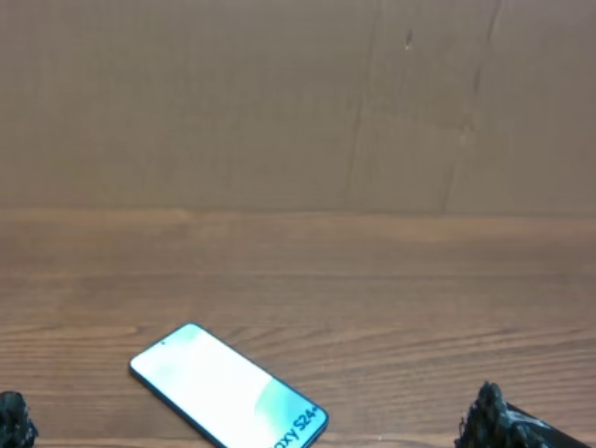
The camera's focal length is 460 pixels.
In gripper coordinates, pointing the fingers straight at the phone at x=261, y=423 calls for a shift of 0.5 centimeters to the right and 18.5 centimeters down.
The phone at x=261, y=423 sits 25.6 centimeters from the gripper's fingertips.
